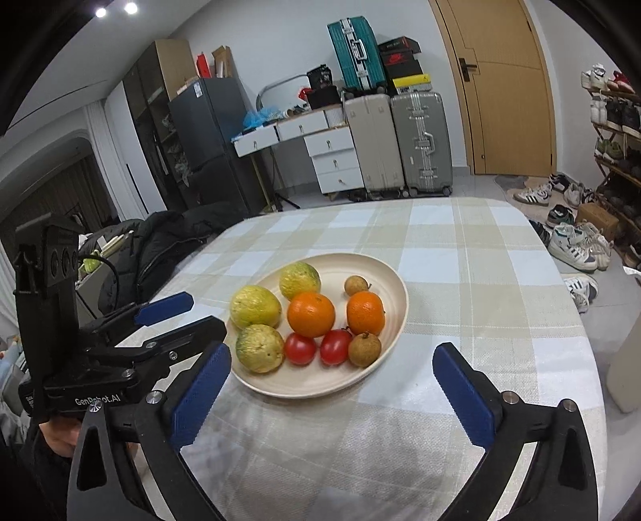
Question: Pixel (x=452, y=241) closer than the fridge @ (x=208, y=128)?
Answer: yes

Question: Work out whether the dark jacket @ (x=160, y=245) or the plate @ (x=397, y=297) is the more distant one.
Answer: dark jacket

Question: Pixel (x=198, y=239) closer than 400 mm to the lens?
Answer: no

